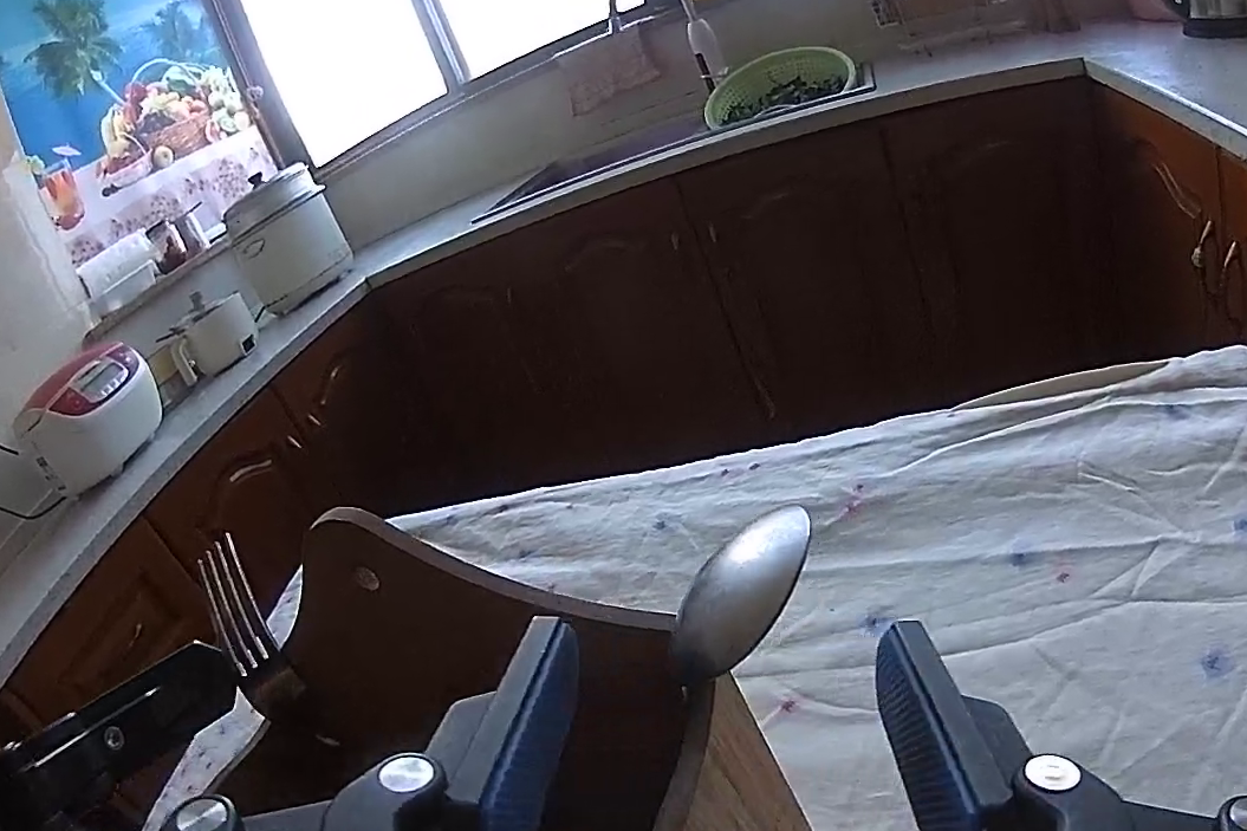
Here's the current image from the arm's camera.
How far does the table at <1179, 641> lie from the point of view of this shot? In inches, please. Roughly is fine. It's roughly 9 inches from the lens.
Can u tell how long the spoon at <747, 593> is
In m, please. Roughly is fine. I'd say 0.04 meters.
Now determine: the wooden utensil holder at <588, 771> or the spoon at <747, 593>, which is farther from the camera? The wooden utensil holder is the more distant one.
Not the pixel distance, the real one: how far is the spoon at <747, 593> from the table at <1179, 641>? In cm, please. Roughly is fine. The distance is about 22 centimeters.
